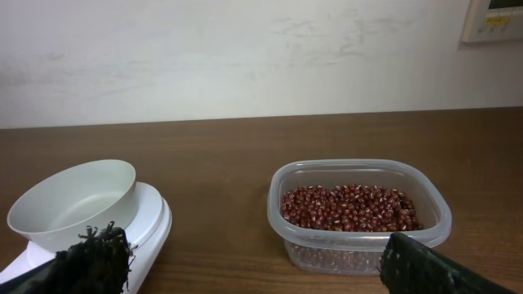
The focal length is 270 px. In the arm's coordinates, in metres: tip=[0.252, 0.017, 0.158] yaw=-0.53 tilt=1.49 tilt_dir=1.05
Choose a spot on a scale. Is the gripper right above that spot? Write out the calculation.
Scale: at (148, 229)
Spot straight below the gripper: below the image
Error right in the image ≈ -0.136 m
Error up in the image ≈ 0.143 m
Image right, in the arm's axes = (cos(yaw), sin(yaw)) = (cos(-0.53), sin(-0.53)) = (0.863, -0.506)
Image up, in the arm's axes = (-sin(yaw), cos(yaw)) = (0.506, 0.863)
Move = error right × image right + error up × image up = -0.136 × (0.863, -0.506) + 0.143 × (0.506, 0.863) = (-0.045, 0.192) m
Target = tip + move = (0.252, 0.017) + (-0.045, 0.192) = (0.207, 0.209) m
Length of the move = √((-0.045)² + 0.192²) = 0.197 m
Lined up (within 0.02 m)? 0.197 ≥ 0.02, so no
